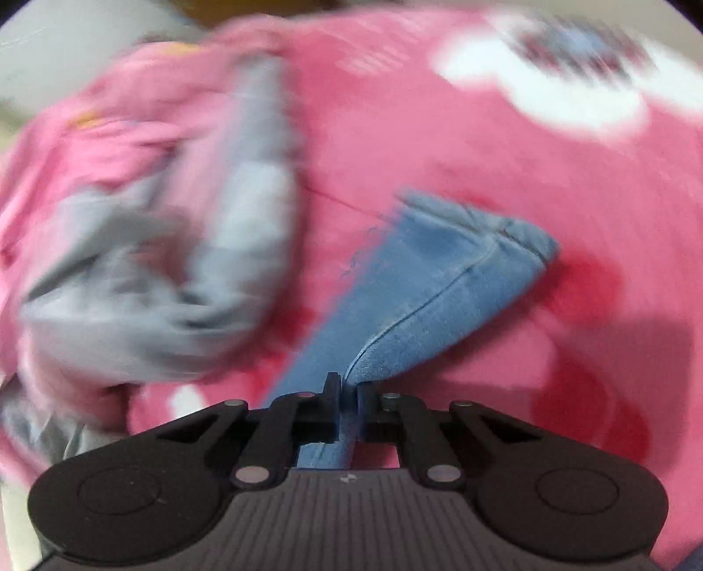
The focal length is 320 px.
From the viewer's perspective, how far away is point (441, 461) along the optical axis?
6.0 cm

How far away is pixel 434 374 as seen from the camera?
6.94 inches

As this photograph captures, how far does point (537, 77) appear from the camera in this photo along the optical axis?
0.571 ft

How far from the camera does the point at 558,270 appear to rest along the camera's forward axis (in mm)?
151

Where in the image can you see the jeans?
[440,280]

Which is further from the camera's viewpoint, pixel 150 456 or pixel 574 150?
pixel 574 150

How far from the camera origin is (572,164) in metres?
0.153

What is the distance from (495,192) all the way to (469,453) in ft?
0.548

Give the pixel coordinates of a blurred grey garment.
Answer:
[175, 272]

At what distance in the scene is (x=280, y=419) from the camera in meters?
0.079

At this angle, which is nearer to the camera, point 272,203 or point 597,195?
point 597,195

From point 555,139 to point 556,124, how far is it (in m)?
0.013

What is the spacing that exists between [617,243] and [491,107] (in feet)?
0.440

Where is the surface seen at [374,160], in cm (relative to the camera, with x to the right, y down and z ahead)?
(2.1, -11.4, 25.2)

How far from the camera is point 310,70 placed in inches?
14.26

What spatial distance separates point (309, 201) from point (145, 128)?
311 millimetres

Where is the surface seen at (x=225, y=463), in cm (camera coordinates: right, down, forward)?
(-2.8, 3.7, 6.5)

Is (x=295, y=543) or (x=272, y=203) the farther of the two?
(x=272, y=203)

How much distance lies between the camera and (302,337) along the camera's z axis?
25.0 centimetres
